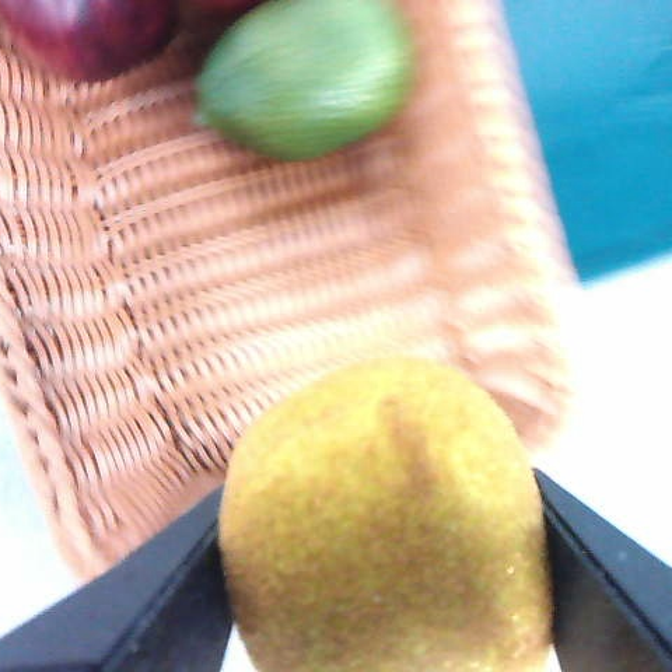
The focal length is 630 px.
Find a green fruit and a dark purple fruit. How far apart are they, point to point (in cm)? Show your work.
Green fruit: at (307, 76), depth ≈ 23.2 cm
Dark purple fruit: at (90, 41), depth ≈ 23.1 cm
Difference across the image ≈ 7.9 cm
Depth difference = 23.2 - 23.1 = 0.1 cm
Straight-line distance = √(difference across the image² + depth difference²) = √(7.9² + 0.1²) = 7.9 cm
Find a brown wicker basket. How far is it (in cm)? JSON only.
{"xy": [167, 279], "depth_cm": 27.5}
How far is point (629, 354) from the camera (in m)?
0.309
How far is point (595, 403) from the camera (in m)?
0.306
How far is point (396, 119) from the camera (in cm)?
27.4
